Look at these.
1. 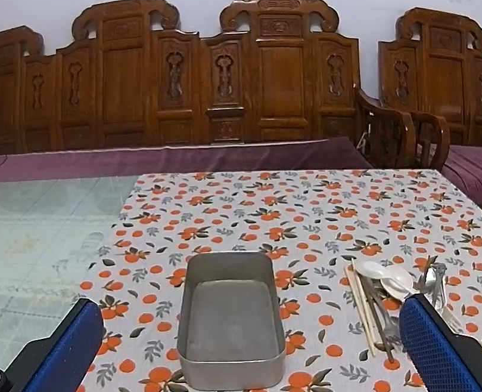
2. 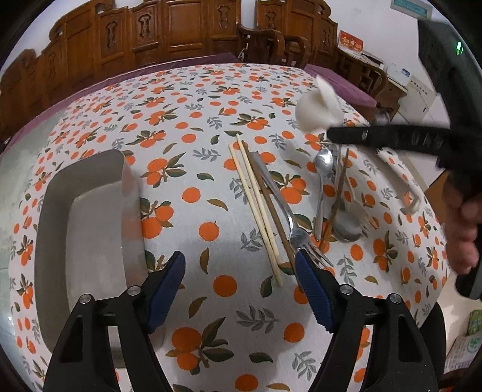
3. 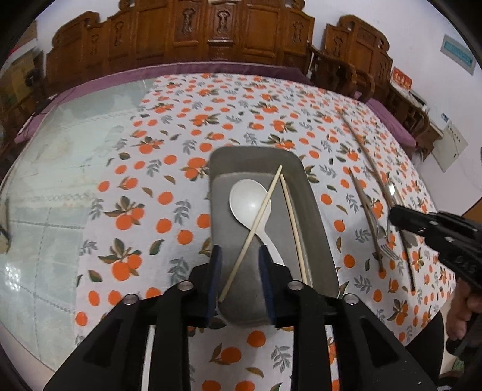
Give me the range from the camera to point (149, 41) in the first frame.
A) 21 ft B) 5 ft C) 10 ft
B)
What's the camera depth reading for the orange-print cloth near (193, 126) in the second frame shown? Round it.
1 ft
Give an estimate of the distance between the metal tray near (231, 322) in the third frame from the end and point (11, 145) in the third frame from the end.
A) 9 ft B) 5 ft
B)
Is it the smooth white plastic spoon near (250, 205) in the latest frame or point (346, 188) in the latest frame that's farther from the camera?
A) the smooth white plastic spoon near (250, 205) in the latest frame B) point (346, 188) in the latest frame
B)
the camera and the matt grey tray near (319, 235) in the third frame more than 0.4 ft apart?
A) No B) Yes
B)
